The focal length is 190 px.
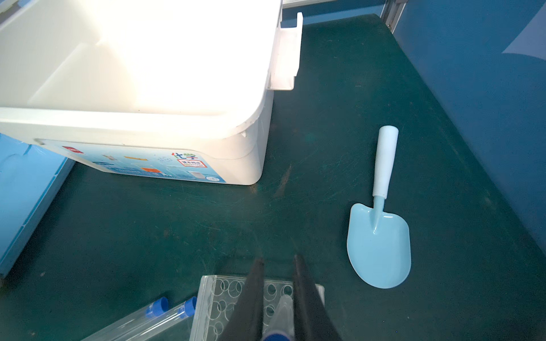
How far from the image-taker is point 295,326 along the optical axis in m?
0.082

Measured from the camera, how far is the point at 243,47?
31.2cm

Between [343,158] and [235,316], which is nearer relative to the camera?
[235,316]

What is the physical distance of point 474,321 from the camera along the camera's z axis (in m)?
0.204

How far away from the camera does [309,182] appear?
0.948ft

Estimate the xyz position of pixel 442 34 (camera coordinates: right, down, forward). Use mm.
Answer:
(314, -214, 358)

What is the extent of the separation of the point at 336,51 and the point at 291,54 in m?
0.284

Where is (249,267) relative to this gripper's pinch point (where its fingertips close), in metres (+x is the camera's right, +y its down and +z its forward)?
(-0.031, 0.083, 0.149)

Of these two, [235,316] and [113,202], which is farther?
[113,202]

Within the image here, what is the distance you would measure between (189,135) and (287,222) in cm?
18.1

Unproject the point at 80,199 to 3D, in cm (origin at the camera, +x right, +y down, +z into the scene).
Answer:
(-31.1, 6.5, 30.5)

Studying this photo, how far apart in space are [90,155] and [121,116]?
0.148m

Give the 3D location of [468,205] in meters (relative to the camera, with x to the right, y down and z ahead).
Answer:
(0.261, 0.063, 0.258)

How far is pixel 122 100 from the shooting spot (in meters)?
0.349

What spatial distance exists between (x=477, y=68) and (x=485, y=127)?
0.295ft

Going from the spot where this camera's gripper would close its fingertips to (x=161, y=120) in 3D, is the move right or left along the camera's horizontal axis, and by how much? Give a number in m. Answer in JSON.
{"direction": "left", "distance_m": 0.080}

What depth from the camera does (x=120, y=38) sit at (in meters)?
0.321

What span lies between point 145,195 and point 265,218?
19.4 centimetres

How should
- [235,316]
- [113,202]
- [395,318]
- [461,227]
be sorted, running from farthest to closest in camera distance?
[113,202]
[461,227]
[395,318]
[235,316]

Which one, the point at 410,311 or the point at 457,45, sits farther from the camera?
the point at 457,45

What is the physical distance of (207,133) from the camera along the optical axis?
13.1cm

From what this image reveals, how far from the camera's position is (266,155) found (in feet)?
1.034

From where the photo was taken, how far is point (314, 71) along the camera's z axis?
39.4 centimetres

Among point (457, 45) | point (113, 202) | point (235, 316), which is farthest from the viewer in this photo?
point (457, 45)

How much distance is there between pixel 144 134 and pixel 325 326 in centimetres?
15.2

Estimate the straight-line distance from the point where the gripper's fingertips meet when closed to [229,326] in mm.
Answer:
38

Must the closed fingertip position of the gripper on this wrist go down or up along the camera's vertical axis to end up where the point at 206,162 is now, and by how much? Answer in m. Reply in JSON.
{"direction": "up", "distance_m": 0.044}
